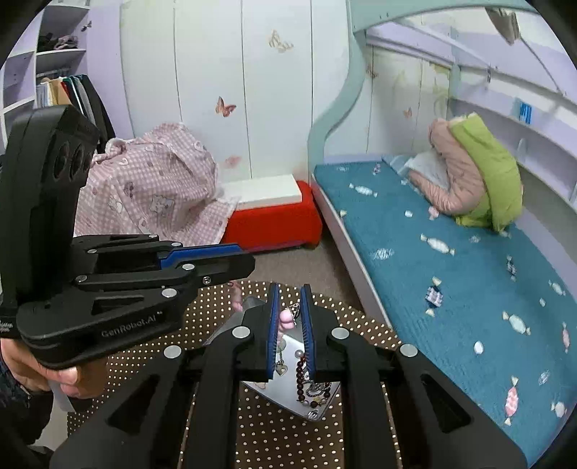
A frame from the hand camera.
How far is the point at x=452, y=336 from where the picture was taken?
48.1 centimeters
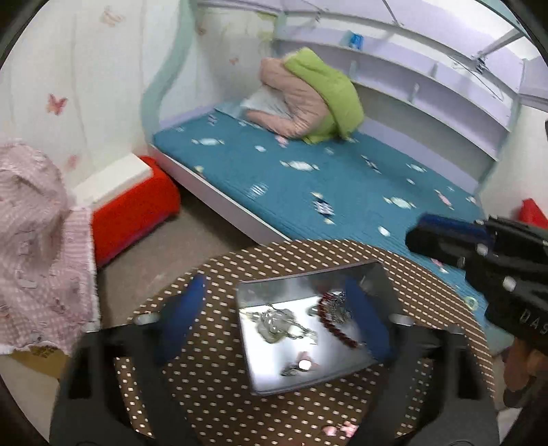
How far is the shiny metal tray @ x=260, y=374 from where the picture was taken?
16.4 centimeters
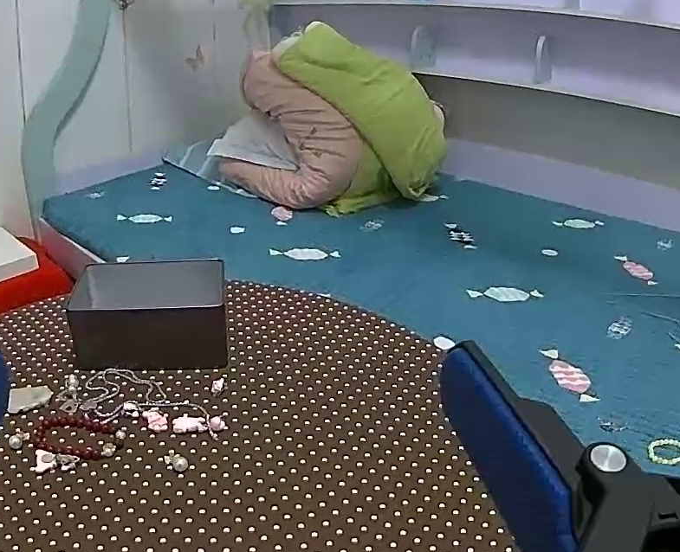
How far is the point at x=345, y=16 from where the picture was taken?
189.8 centimeters
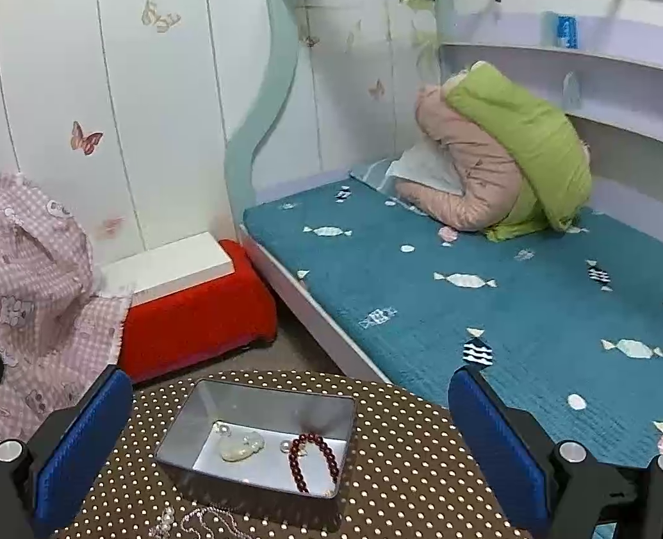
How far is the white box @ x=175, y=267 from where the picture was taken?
129.5 centimeters
